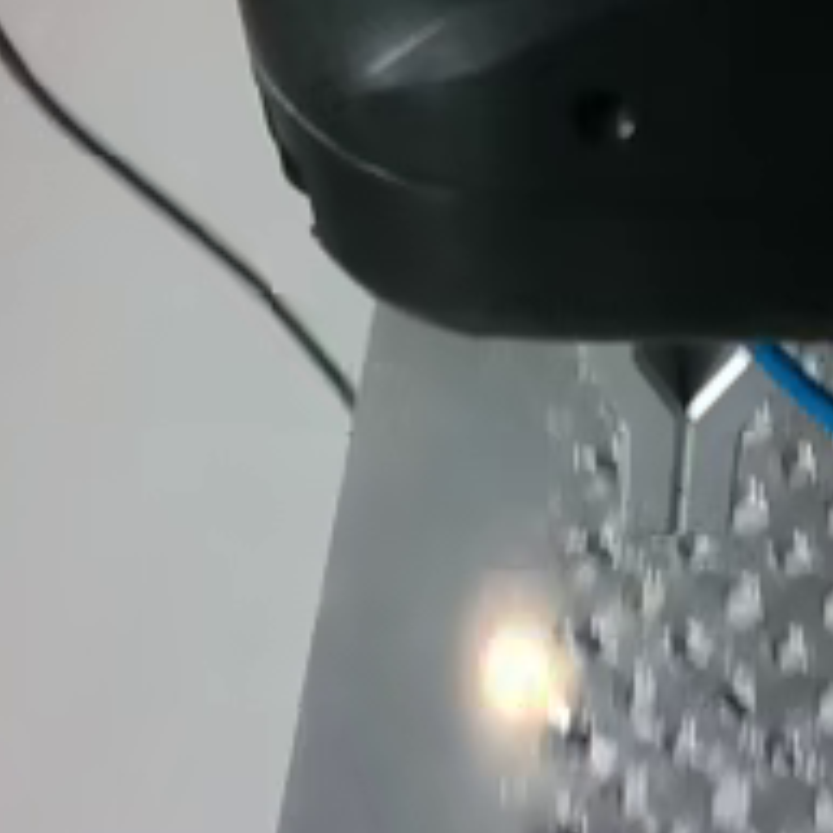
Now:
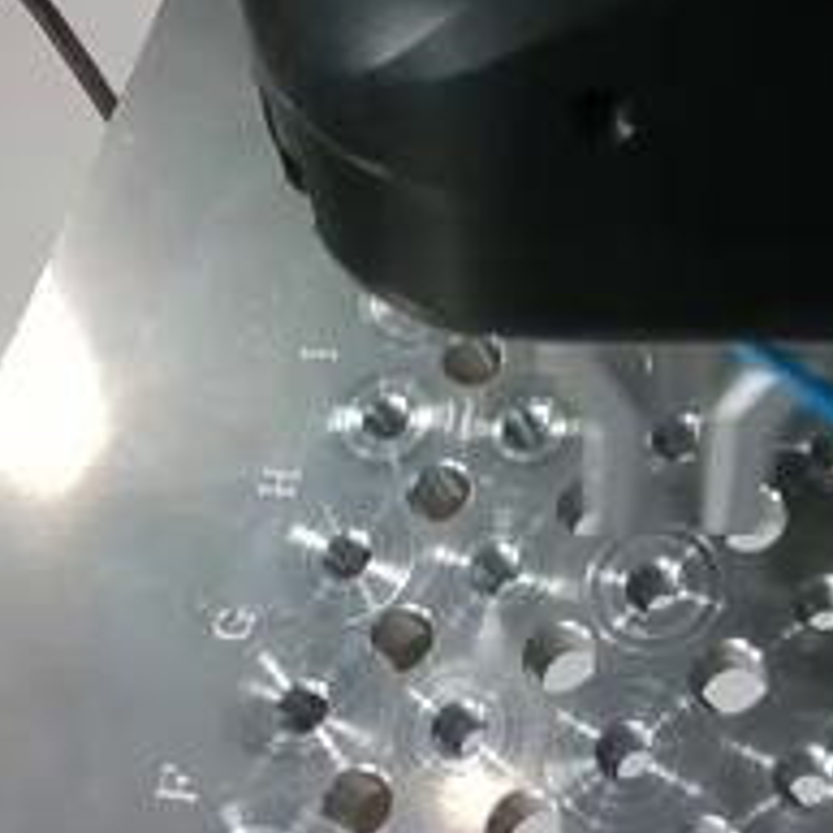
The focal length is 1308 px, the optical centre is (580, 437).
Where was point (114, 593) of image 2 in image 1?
[429, 771]
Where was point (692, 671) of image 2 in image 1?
[809, 812]
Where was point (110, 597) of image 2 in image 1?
[427, 774]
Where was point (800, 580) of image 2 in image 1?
out of view
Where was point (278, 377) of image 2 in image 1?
[511, 613]
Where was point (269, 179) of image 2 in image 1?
[479, 459]
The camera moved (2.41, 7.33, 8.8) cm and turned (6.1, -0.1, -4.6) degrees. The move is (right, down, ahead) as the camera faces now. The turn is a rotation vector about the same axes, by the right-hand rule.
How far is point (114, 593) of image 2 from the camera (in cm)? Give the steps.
Match in image 1: (429, 771)
Lens distortion: small
Without the rotation = (429, 771) rotated by (-6.1, 0.1, 4.6) degrees = (393, 910)
Parallax in y = 910 - 593 = 317 px
Pixels from centre = 910 - 437 = 473 px
Depth = (focal length · move down - pixels from centre · move ahead) / parallax = (1308 · 7.33 - 473 · 8.8) / 317 = (9587.64 - 4162.4) / 317 = 5425.24 / 317 = 17.1 cm
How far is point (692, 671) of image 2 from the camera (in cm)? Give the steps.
Match in image 1: (809, 812)
Lens distortion: small
Without the rotation = (809, 812) rotated by (-6.1, 0.1, 4.6) degrees = (782, 986)
Parallax in y = 986 - 671 = 315 px
Pixels from centre = 986 - 437 = 549 px
Depth = (focal length · move down - pixels from centre · move ahead) / parallax = (1308 · 7.33 - 549 · 8.8) / 315 = (9587.64 - 4831.2) / 315 = 4756.44 / 315 = 15.1 cm
